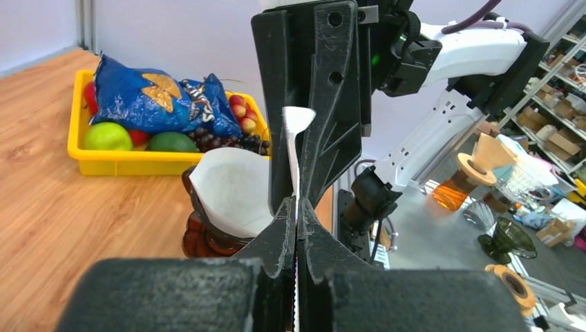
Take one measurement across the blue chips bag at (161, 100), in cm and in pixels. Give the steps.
True size ≈ 24.9 cm
Edge pixels: (95, 89), (231, 112)
Size in pixels = sqrt((231 - 95)^2 + (112 - 89)^2) = 138 px
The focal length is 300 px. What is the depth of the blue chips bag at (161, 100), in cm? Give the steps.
Depth = focal length * true size / size in pixels = 300 * 24.9 / 138 = 54.1 cm
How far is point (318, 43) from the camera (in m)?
0.173
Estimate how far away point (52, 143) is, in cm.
50.6
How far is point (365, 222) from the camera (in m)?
0.621
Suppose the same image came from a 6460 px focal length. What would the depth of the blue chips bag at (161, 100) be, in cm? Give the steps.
Depth = focal length * true size / size in pixels = 6460 * 24.9 / 138 = 1165.6 cm
